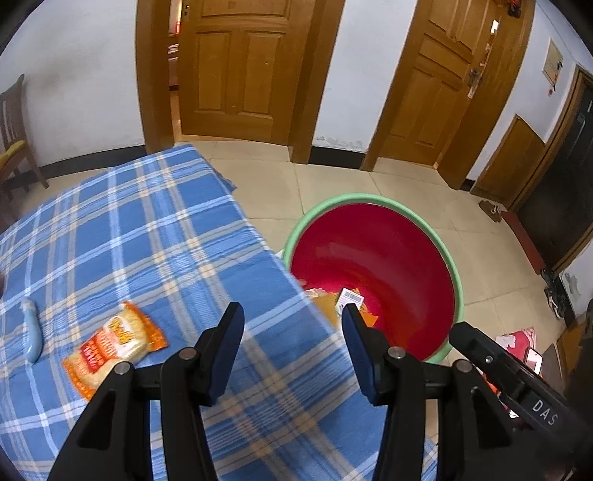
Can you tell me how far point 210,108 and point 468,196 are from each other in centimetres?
211.2

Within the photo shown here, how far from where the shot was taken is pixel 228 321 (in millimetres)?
99

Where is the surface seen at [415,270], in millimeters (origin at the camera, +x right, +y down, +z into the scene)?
(195, 48, 348)

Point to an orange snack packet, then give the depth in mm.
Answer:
(112, 349), 120 mm

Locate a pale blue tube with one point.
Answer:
(32, 333)

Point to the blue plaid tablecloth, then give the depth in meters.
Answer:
(145,232), 0.219 meters

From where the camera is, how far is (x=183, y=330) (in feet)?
0.537

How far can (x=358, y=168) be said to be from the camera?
56.34 inches

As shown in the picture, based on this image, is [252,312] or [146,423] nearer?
[146,423]

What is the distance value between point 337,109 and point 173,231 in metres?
1.183

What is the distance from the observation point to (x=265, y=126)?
1.377 m

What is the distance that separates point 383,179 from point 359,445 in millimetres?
1516

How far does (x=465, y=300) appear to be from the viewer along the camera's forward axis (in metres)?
0.911

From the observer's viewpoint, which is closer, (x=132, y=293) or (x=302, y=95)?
(x=132, y=293)

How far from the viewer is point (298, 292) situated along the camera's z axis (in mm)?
206

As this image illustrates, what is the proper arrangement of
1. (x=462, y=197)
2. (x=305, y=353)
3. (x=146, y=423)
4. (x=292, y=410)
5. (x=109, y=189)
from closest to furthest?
(x=146, y=423), (x=292, y=410), (x=305, y=353), (x=109, y=189), (x=462, y=197)

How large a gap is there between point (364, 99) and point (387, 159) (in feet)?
2.210

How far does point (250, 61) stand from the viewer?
1.059 metres

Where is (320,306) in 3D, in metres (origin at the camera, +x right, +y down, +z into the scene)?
(0.043, 0.118, 0.410)

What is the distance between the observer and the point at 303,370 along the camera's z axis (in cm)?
16.1
